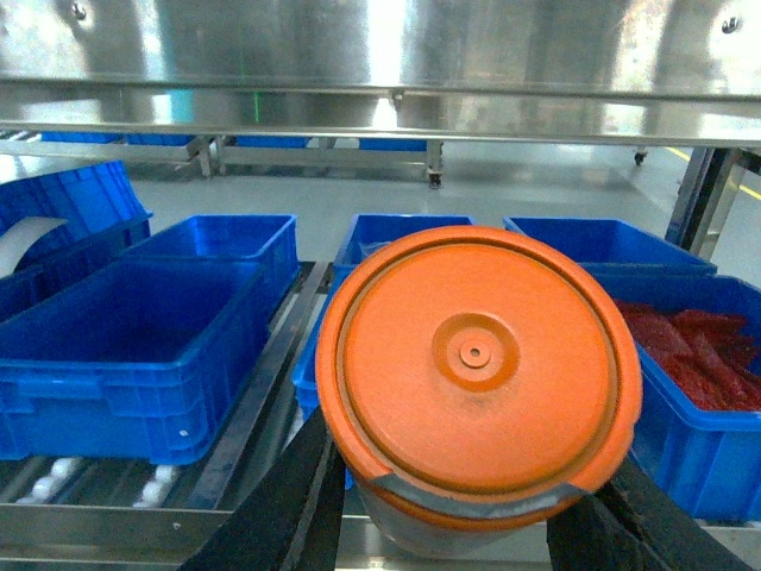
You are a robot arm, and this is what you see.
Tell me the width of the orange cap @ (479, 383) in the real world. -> 4.3 centimetres.
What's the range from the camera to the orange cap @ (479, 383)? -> 6.6 centimetres.
